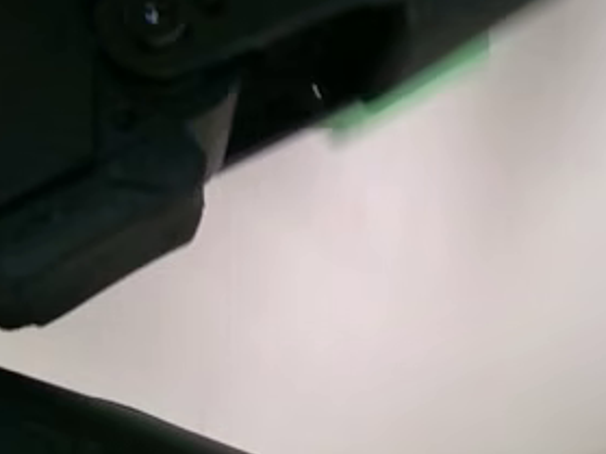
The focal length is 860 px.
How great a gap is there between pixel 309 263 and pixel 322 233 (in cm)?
2.2

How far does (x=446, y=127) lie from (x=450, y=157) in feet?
0.082

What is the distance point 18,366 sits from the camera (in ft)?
1.389

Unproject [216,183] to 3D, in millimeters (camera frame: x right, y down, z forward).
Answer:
(-42, -21, 411)

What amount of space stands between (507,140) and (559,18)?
7.6cm

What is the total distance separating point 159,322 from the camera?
0.455 metres

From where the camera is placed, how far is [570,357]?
74.7 cm

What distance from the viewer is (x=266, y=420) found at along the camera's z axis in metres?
0.570

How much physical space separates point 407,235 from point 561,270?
6.98 inches

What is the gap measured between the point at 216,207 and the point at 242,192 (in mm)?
15

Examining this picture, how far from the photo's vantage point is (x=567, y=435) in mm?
868

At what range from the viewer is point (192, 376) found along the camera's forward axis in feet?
1.640

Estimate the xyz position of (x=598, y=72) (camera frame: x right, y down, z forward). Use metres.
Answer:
(0.168, -0.088, 0.505)

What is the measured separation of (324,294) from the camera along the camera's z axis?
0.513 metres

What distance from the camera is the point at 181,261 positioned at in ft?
1.420

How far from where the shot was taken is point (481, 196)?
0.529 meters

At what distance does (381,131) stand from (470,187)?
0.096 metres

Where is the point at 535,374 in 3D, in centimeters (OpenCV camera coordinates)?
(19.6, 12.6, 73.2)
